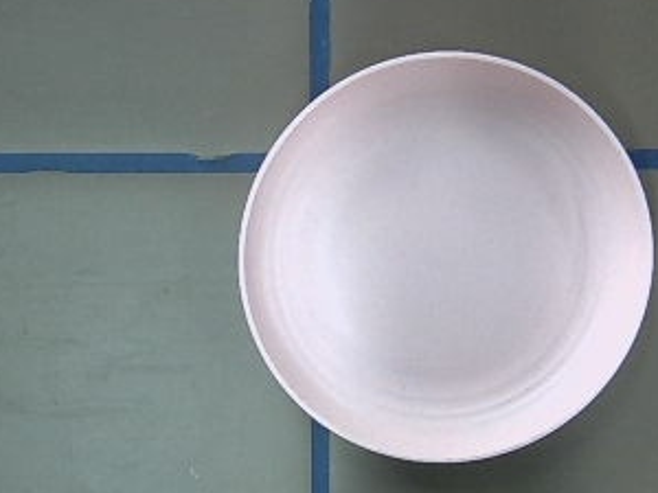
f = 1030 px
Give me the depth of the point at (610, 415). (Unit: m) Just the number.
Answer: 0.526
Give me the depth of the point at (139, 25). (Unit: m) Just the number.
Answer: 0.503
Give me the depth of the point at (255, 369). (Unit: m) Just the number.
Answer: 0.523
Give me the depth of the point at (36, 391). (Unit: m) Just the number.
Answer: 0.523
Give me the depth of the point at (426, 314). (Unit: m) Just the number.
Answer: 0.512
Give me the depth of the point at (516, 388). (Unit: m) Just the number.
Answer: 0.511
